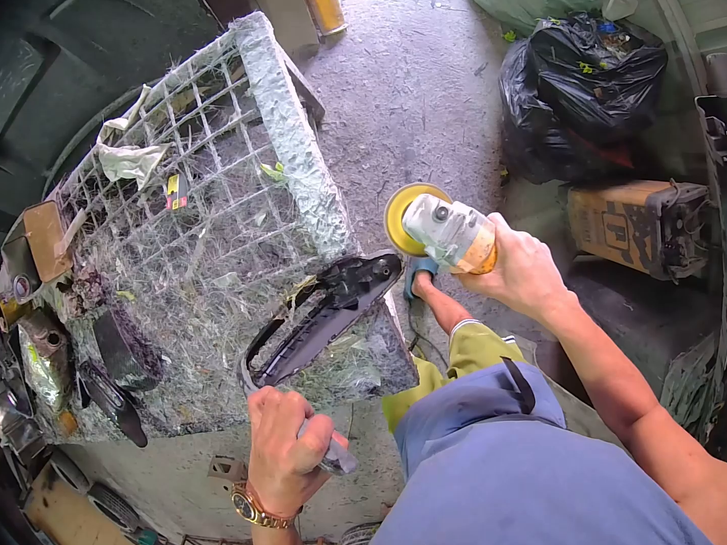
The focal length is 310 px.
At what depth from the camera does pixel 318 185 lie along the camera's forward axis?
1.236 feet

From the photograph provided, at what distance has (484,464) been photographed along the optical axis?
284mm

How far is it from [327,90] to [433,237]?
1044 millimetres

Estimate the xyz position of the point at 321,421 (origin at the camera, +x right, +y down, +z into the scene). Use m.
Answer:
(-0.033, 0.107, 0.206)

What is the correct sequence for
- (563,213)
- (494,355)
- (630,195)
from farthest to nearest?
(563,213)
(630,195)
(494,355)

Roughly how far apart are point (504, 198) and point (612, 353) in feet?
3.598

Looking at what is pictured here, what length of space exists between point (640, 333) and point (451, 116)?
1115 mm

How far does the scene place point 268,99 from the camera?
1.131 ft

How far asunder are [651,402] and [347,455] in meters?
0.344

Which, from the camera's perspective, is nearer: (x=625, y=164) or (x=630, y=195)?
(x=630, y=195)

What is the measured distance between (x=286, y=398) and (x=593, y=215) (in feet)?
4.236

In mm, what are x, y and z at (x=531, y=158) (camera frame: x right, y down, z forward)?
(667, -462, 1065)

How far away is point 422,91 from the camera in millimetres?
1095

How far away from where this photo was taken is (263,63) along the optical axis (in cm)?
33.1

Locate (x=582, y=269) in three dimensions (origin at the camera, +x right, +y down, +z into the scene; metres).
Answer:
(1.037, -0.012, 1.221)

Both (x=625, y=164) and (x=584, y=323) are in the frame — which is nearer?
(x=584, y=323)

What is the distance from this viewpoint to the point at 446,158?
1.177m

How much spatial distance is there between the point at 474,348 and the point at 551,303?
43.4 centimetres

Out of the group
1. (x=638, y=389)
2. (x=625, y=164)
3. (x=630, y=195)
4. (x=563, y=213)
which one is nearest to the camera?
(x=638, y=389)

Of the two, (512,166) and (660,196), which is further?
(512,166)

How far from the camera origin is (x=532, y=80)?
808 millimetres

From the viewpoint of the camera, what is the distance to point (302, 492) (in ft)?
0.703

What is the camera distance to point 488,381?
52.8cm
